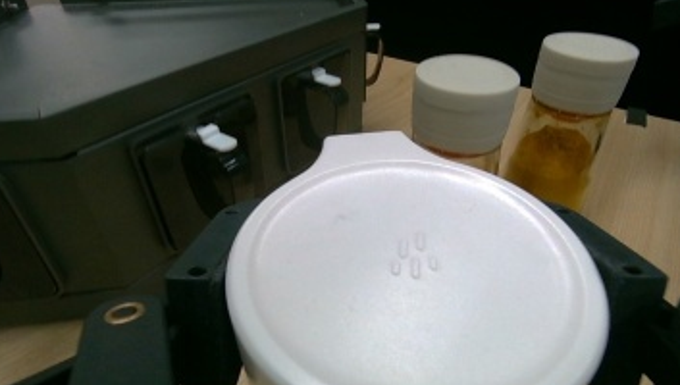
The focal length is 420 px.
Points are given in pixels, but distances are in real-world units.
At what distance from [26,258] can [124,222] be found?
53 mm

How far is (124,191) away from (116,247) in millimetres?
33

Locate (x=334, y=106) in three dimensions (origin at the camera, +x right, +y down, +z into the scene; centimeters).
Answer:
(-0.4, -6.7, 32.8)

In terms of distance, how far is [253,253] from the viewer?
7.6 centimetres

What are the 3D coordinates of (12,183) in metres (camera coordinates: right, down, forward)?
(-0.158, -0.004, 0.202)

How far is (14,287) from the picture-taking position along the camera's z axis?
23.3 cm

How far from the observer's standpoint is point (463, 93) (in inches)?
8.64

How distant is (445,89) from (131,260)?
0.204m

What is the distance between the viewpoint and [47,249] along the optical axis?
22.4 cm

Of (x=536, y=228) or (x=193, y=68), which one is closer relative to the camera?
(x=536, y=228)

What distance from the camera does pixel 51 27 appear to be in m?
0.345

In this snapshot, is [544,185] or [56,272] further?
[544,185]

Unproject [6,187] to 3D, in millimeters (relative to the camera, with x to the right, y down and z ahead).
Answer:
(-159, -2, 199)

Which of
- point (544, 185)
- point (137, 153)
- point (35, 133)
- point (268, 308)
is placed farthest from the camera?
point (544, 185)

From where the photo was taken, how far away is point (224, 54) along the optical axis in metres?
0.249

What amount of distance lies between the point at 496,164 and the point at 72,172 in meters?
0.229

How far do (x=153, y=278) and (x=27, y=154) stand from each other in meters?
0.100

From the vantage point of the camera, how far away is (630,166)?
412mm

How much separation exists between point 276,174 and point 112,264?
12.4cm

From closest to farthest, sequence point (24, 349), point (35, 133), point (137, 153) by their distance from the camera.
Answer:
point (35, 133)
point (137, 153)
point (24, 349)

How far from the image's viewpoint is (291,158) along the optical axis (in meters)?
0.320

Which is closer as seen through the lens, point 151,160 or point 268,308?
point 268,308

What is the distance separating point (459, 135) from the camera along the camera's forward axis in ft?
0.748
